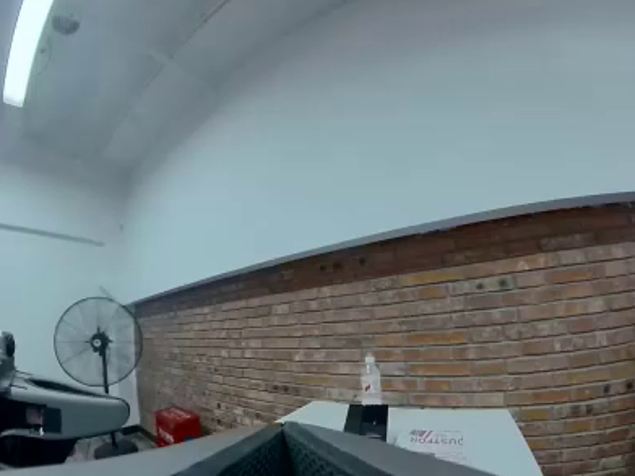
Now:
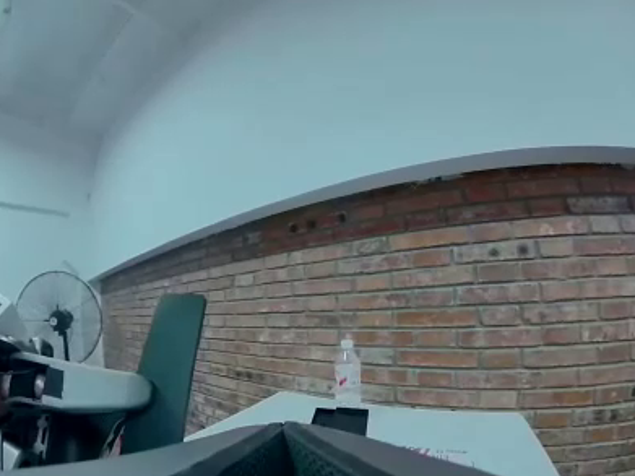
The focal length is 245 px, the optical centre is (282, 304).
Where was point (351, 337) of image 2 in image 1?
[372, 354]
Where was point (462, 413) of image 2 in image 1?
[460, 411]
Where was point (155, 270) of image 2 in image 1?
[193, 298]
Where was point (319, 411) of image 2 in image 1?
[353, 409]
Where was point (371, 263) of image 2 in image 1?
[385, 297]
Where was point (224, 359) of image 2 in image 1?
[263, 376]
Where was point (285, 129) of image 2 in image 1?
[314, 189]
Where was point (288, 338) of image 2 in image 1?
[319, 357]
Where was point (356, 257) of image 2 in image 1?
[373, 292]
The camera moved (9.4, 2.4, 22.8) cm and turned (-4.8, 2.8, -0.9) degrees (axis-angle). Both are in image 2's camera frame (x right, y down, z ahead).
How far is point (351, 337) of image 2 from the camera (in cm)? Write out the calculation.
In image 1: (372, 354)
Lens distortion: small
With the camera's turn undone = (372, 354) rotated by (4.8, -2.8, 0.9) degrees = (357, 334)
Parallax in x = 357 - 351 = 6 px, too small to triangulate
Depth ≈ 79.3 cm
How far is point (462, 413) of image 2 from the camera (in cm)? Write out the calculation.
In image 1: (460, 411)
Lens distortion: too large to triangulate
Depth ≈ 57.9 cm
